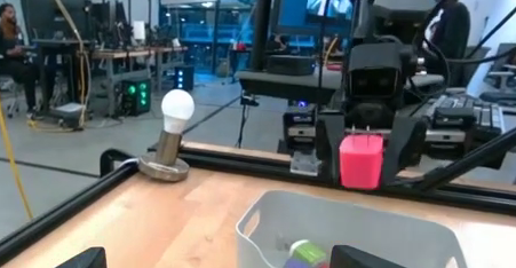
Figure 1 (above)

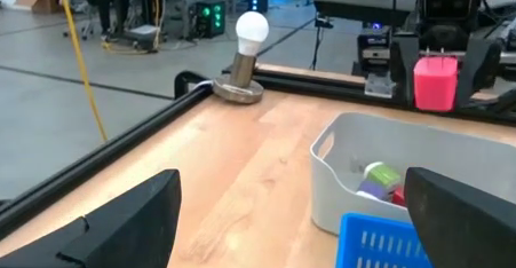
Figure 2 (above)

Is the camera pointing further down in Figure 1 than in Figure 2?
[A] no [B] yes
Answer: A
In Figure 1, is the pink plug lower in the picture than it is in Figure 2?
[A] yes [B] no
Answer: A
